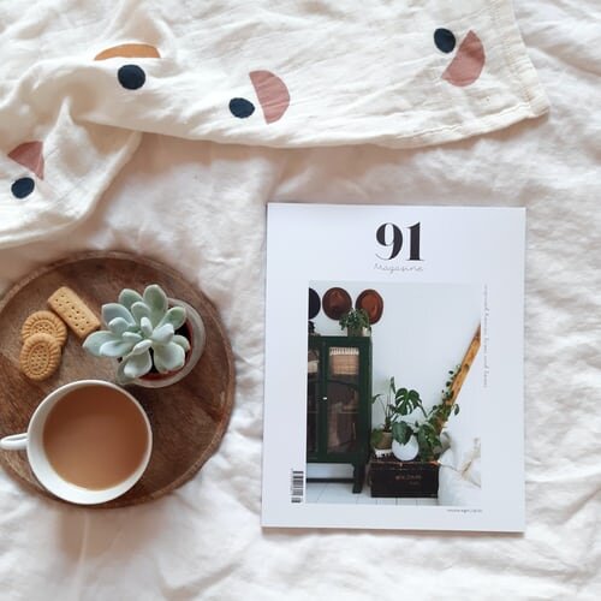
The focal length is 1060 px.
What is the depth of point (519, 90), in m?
0.834
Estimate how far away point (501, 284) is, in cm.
83.7
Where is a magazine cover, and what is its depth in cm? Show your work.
Location: (394, 367)
Endpoints: (394, 206), (394, 528)
Size in pixels = 528 - 206 = 322 px
Actual size: about 25.4 cm
Depth = focal length * actual size / size in pixels = 1060 * 25.4 / 322 = 83.6 cm
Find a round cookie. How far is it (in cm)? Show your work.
Location: (45, 326)
Endpoints: (23, 323), (66, 329)
Size in pixels = sqrt((66 - 23)^2 + (329 - 323)^2) = 43 px
Actual size: about 3.4 cm
Depth = focal length * actual size / size in pixels = 1060 * 3.4 / 43 = 83.8 cm
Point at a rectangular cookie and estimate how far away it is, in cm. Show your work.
Location: (73, 311)
Endpoints: (54, 292), (93, 331)
Size in pixels = sqrt((93 - 54)^2 + (331 - 292)^2) = 55 px
Actual size: about 4.2 cm
Depth = focal length * actual size / size in pixels = 1060 * 4.2 / 55 = 80.9 cm
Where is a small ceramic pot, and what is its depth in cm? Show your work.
Location: (191, 355)
Endpoints: (159, 387), (200, 316)
Size in pixels = sqrt((200 - 159)^2 + (387 - 316)^2) = 82 px
Actual size: about 6.2 cm
Depth = focal length * actual size / size in pixels = 1060 * 6.2 / 82 = 80.1 cm
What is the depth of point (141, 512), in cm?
83.0
